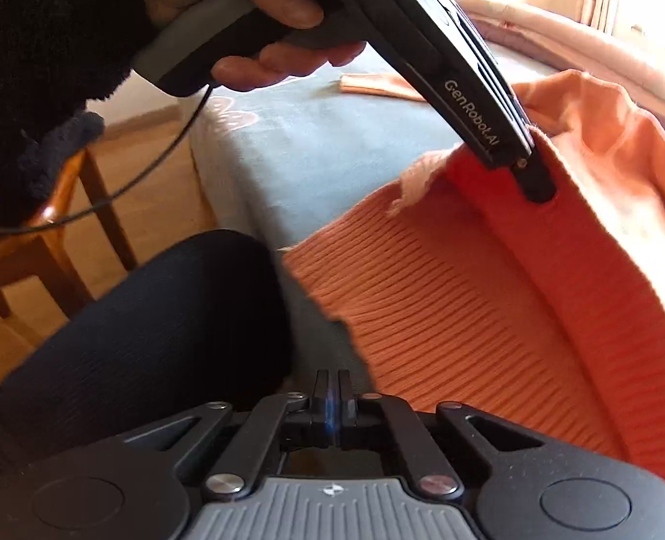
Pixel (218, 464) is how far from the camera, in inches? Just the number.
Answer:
2.3
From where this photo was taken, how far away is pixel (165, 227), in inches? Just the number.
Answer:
42.5
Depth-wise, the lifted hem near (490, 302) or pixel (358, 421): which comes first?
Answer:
pixel (358, 421)
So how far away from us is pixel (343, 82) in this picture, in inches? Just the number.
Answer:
17.1
